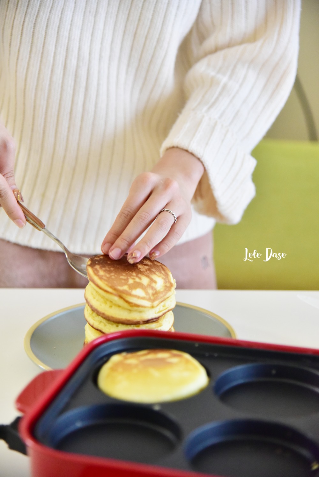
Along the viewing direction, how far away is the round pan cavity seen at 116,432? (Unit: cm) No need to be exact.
48 centimeters.
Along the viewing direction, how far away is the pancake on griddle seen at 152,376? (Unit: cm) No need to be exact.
51 centimeters.
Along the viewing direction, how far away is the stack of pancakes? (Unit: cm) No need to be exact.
68 centimeters.
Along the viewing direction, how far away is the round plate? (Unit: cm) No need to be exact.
82 centimeters.
